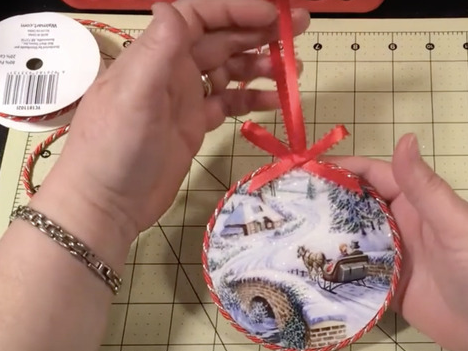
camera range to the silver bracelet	0.43 metres
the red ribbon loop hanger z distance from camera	0.47 metres
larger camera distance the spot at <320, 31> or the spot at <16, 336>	The spot at <320, 31>
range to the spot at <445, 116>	0.55 metres
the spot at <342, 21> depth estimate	0.57 metres
